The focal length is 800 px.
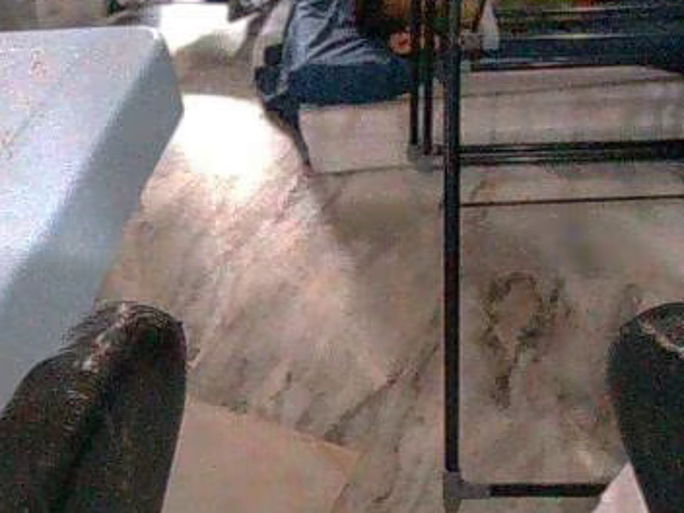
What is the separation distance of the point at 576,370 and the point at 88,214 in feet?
3.02

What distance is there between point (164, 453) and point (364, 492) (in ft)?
2.96

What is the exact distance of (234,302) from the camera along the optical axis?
1254 mm

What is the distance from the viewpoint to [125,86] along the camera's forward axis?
333mm

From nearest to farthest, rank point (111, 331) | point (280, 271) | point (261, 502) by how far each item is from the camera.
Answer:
point (111, 331) < point (261, 502) < point (280, 271)

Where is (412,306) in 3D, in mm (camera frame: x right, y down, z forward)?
(108, 77, 1213)

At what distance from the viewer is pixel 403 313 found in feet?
3.94

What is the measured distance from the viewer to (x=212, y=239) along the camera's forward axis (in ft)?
4.53

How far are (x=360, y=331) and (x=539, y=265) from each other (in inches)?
12.40

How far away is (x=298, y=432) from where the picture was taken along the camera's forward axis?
3.414 ft

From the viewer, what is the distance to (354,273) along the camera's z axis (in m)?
1.28

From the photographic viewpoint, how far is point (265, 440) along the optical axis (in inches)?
40.86

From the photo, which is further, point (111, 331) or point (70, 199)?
point (70, 199)

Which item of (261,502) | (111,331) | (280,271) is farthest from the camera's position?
(280,271)

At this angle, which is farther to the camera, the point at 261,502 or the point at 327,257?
the point at 327,257

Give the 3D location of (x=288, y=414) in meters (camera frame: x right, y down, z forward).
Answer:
(-0.073, 0.216, 1.067)

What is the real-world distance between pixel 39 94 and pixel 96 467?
29.3 cm

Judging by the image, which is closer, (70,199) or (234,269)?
(70,199)

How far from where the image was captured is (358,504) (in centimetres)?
94.1

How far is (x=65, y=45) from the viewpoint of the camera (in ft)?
1.22

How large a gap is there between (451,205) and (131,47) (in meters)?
0.51

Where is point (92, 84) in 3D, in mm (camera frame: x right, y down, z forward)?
(-105, -72, 335)
